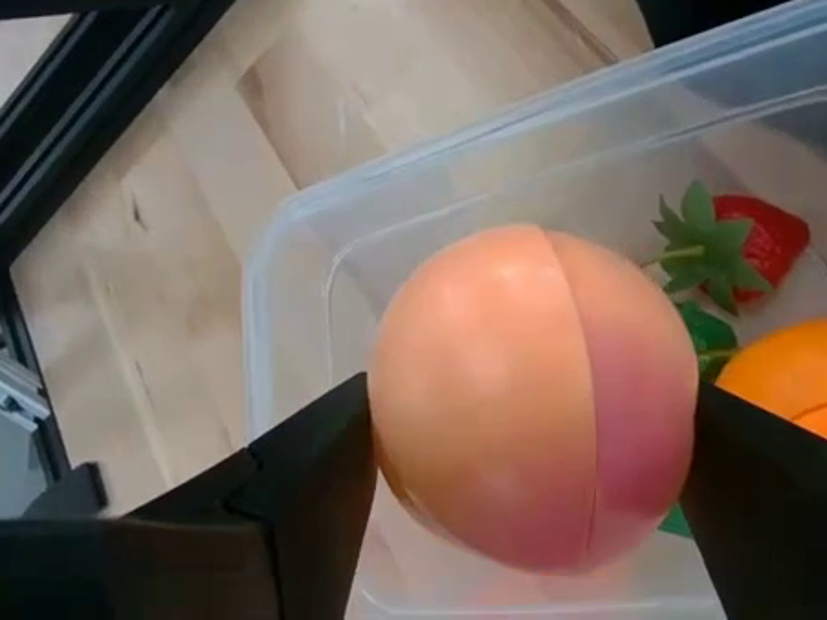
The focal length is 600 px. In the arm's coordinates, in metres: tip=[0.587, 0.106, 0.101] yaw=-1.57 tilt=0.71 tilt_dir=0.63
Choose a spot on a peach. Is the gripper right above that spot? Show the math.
Peach: at (532, 400)
Where the gripper would land: (534, 395)
Error right in the image ~ 0.011 m
Error up in the image ~ -0.002 m
Image right, in the arm's axes = (cos(yaw), sin(yaw)) = (cos(-1.57), sin(-1.57)) = (0.001, -1.000)
Image up, in the arm's axes = (-sin(yaw), cos(yaw)) = (1.000, 0.001)
Move = error right * image right + error up * image up = 0.011 * (0.001, -1.000) + (-0.002) * (1.000, 0.001) = (-0.002, -0.011) m
Goal = tip + move = (0.587, 0.106) + (-0.002, -0.011) = (0.585, 0.095) m
Length of the move = sqrt((-0.002)**2 + (-0.011)**2) = 0.011 m
Lined up (within 0.02 m)? 0.011 < 0.02, so yes
